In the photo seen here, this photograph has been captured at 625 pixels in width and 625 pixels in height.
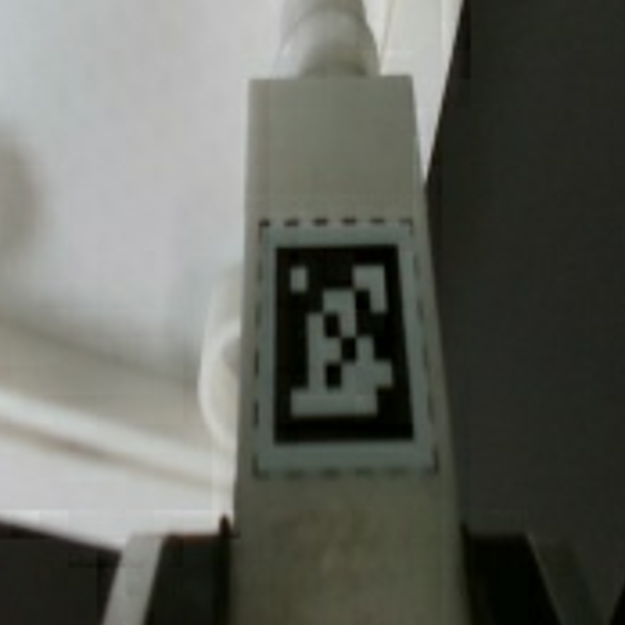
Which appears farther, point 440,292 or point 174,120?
point 440,292

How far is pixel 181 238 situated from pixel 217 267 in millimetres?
15

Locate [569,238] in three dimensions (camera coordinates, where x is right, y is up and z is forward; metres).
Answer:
(0.102, 0.017, 0.227)

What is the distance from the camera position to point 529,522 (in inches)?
10.45

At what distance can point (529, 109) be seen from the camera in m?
0.21

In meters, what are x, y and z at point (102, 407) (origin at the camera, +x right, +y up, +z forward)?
(-0.075, -0.019, 0.202)

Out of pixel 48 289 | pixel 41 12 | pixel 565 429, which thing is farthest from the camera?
pixel 565 429

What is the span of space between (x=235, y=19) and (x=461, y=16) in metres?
0.08

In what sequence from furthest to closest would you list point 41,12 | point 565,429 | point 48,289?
point 565,429 > point 48,289 > point 41,12

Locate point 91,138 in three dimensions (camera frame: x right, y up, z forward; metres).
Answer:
(-0.078, 0.034, 0.197)

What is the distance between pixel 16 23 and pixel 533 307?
20.1 cm

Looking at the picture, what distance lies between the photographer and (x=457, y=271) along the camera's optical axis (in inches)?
8.90

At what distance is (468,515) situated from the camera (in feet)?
0.86

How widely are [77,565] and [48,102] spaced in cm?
11.7

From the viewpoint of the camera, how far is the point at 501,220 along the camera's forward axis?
0.728 ft

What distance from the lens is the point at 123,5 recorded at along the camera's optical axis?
0.613ft

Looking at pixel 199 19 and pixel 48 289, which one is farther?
pixel 48 289

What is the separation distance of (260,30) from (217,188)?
0.118 ft

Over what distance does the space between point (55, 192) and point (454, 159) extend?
146 mm

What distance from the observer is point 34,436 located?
0.668ft

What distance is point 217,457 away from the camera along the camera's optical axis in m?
0.21

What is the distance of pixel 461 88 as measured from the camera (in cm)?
20.6

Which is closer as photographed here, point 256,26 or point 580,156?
point 256,26
